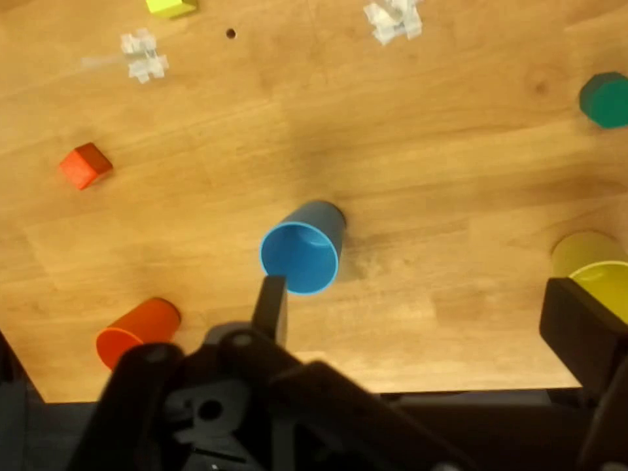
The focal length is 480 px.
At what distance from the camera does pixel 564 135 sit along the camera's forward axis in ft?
1.371

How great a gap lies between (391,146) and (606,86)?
0.592 feet

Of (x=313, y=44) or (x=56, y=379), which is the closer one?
(x=313, y=44)

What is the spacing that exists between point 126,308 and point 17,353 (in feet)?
0.813

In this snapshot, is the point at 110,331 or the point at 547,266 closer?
the point at 547,266

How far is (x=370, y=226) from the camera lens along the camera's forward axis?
505mm

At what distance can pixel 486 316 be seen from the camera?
516 mm

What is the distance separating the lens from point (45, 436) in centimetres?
214.1

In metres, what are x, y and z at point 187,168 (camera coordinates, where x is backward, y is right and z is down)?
(-0.532, -0.139, -0.074)

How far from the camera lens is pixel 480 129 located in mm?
434

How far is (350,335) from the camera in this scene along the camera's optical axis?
22.59 inches

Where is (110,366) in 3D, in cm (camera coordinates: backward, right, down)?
(-58.5, -24.6, 15.9)

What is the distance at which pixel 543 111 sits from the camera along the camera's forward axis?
41.4 centimetres

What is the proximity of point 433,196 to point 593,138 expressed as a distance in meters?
0.145

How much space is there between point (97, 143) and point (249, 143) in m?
0.184

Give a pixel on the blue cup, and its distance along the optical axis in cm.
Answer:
(328,226), 44.7 cm

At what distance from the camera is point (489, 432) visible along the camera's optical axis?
8.7 cm

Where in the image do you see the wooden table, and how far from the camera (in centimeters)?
(458, 151), 44.7 centimeters

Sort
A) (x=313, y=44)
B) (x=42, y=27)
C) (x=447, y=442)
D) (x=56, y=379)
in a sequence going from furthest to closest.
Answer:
(x=56, y=379), (x=42, y=27), (x=313, y=44), (x=447, y=442)
